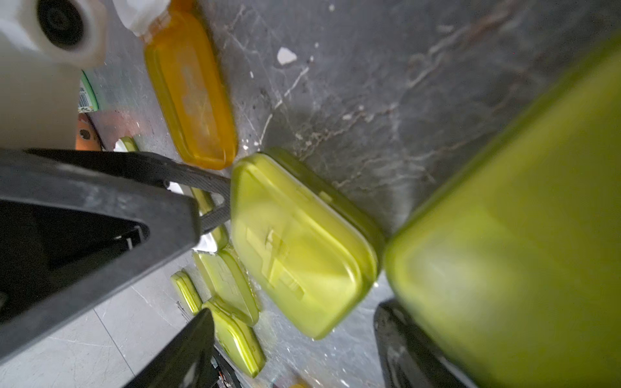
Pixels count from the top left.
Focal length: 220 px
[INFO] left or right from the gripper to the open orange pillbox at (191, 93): left
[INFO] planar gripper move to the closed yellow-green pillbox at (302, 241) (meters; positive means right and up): 0.001, 0.036
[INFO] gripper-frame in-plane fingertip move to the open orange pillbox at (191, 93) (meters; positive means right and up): -0.067, 0.080
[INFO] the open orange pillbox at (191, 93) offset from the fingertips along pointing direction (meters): 0.080
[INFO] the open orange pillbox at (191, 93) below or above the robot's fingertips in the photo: above
